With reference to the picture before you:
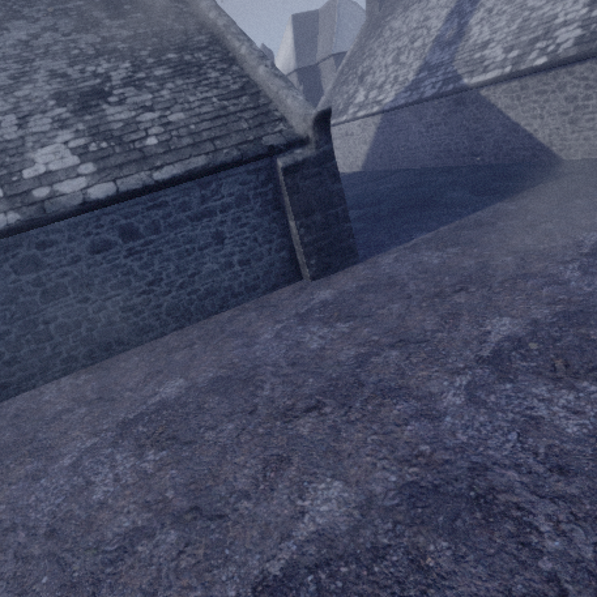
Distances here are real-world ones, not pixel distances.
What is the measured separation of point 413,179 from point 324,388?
1354 cm

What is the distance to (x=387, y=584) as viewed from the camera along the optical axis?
305 centimetres

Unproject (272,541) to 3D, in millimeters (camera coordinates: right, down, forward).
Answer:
(-226, 1979, 3559)

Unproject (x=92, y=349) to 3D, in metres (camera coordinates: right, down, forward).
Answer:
(-3.91, 0.94, 7.76)

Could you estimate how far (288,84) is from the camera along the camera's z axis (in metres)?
8.62

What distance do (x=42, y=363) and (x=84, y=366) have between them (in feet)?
2.31

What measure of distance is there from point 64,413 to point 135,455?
2.15 meters

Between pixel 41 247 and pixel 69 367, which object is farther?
pixel 69 367

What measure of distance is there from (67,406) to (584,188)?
38.3 ft

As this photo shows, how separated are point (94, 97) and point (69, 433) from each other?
6.64 metres

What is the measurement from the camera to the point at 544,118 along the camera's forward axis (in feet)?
43.1

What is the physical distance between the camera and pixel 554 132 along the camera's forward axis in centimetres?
1305

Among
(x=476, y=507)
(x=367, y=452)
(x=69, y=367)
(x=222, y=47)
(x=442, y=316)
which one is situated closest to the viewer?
(x=476, y=507)

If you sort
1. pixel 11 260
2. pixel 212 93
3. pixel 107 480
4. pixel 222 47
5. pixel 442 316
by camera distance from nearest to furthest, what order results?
pixel 107 480, pixel 442 316, pixel 11 260, pixel 212 93, pixel 222 47

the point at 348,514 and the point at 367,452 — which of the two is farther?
the point at 367,452

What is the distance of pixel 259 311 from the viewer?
26.8ft

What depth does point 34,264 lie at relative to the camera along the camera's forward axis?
7.01 m

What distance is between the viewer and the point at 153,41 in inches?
370

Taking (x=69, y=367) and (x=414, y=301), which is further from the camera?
(x=69, y=367)

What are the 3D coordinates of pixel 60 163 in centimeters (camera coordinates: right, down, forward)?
(-438, -249, 731)

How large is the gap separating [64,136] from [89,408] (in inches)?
203

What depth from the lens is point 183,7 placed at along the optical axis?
1023cm

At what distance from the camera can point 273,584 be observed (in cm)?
323
